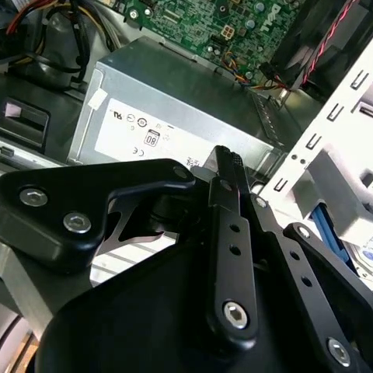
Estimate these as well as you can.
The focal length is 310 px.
how far away is the surface at (300, 157) from the camera in this shot
[m] Reply in plain English. Answer: The camera is 0.202 meters from the surface at (300, 157).
Depth estimate for the surface at (218, 274), please. [m] Reply in plain English. Answer: 0.070 meters.
I need to know which of the surface at (342, 39) and the surface at (150, 56) is farther from the camera. Reply in plain English. Answer: The surface at (150, 56), by depth.
depth of the surface at (243, 233)
[m] Reply in plain English. Answer: Somewhere near 0.091 meters.
